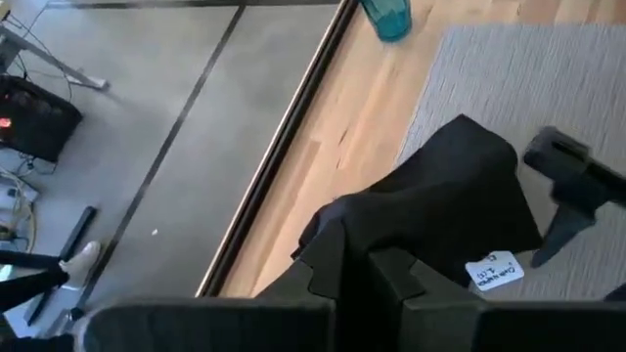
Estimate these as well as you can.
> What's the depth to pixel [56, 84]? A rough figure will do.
2.9 meters
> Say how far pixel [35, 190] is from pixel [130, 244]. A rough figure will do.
1.4 meters
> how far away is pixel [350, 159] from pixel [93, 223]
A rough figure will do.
2.2 meters
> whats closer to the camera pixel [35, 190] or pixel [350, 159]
pixel [350, 159]
